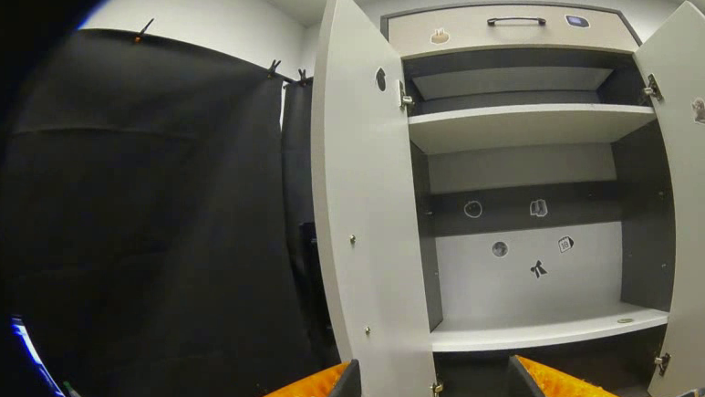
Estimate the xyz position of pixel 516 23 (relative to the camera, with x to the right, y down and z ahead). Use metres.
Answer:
(0.284, -0.428, 0.429)

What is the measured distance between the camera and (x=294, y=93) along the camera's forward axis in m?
1.292

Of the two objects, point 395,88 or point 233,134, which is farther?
point 233,134

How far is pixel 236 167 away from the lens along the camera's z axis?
1.032 m

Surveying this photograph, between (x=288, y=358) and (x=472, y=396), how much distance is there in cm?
72.8

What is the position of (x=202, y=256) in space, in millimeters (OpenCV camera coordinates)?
(-508, 186, 856)

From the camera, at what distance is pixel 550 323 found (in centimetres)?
40.4

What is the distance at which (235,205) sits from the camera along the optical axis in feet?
3.270

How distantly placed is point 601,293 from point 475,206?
0.395 m

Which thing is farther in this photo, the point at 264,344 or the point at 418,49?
the point at 264,344

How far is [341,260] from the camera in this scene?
23.0cm

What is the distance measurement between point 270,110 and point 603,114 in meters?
1.195

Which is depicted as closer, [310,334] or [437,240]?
[437,240]

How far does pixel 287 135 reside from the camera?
124.9cm

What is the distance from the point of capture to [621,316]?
323 millimetres

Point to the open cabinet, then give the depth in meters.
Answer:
(529, 130), 0.488 meters

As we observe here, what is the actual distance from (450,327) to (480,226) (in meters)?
0.262

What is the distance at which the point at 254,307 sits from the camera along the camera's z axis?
0.922 meters
